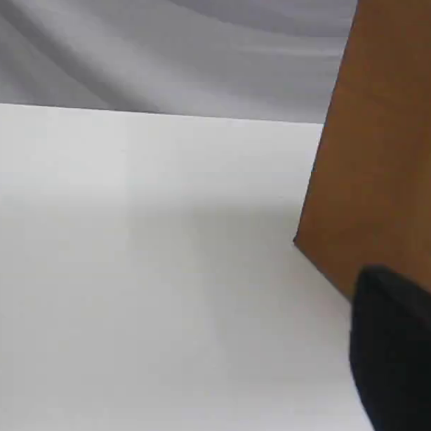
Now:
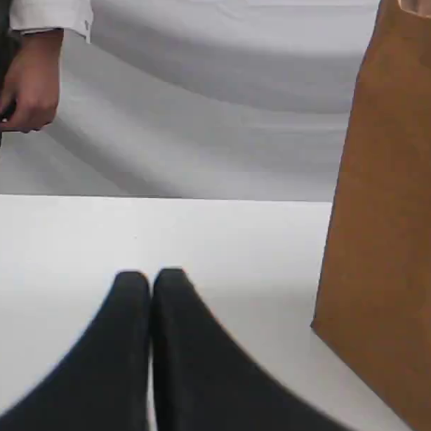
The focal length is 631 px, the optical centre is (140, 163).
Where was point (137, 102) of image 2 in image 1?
[125, 18]
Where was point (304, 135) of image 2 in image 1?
[293, 58]
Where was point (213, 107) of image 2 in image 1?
[202, 25]
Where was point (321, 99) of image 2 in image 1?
[313, 21]
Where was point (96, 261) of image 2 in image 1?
[80, 173]
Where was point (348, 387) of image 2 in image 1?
[327, 300]
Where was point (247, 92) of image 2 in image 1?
[238, 11]
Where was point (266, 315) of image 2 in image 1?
[250, 230]
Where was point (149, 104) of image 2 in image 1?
[137, 19]
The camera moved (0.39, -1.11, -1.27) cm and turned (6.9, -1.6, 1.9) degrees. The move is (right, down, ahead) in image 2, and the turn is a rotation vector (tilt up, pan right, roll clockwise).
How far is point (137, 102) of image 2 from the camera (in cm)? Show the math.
Match in image 1: (125, 18)
Lens distortion: small
Corrected for the turn = (125, 18) rotated by (-6.9, 1.6, -1.9) degrees = (139, 97)
Shift in y = 97 - 102 = -5 px, too small to triangulate
Depth by eye ≈ 122.0 cm
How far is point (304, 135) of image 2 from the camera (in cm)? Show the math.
Match in image 1: (293, 58)
Lens distortion: small
Corrected for the turn = (293, 58) rotated by (-6.9, 1.6, -1.9) degrees = (307, 129)
Shift in y = 129 - 135 = -6 px, too small to triangulate
Depth by eye ≈ 123.4 cm
